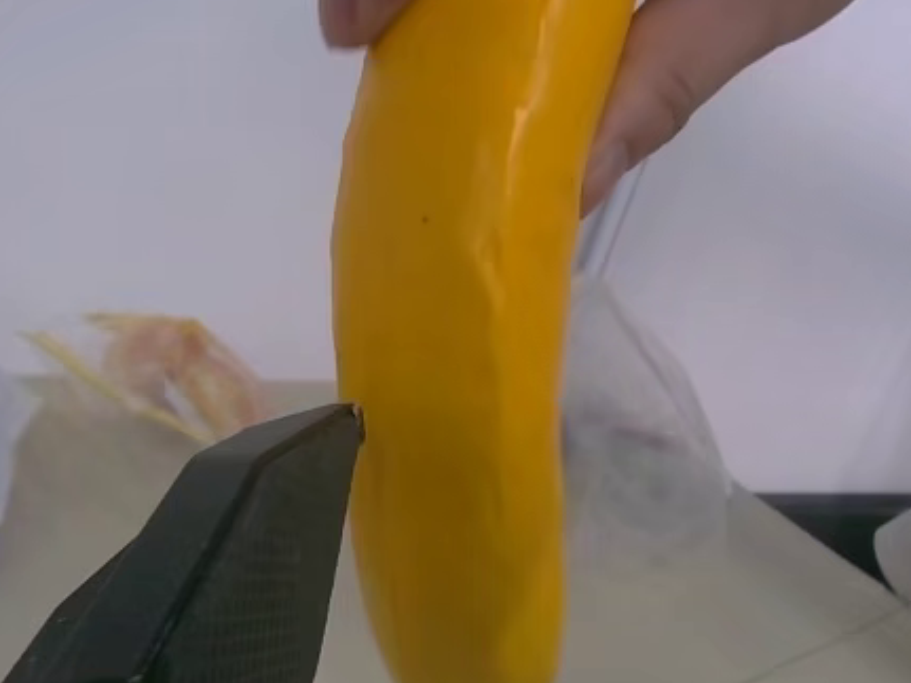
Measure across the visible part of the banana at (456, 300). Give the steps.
Physical size ≈ 3.1 cm
Edges: (332, 286), (565, 314)
Size in the image = sqrt((565 - 332)^2 + (314 - 286)^2) = 235 px
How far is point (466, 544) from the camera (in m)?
0.104
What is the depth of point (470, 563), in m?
0.105
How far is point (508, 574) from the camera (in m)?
0.106
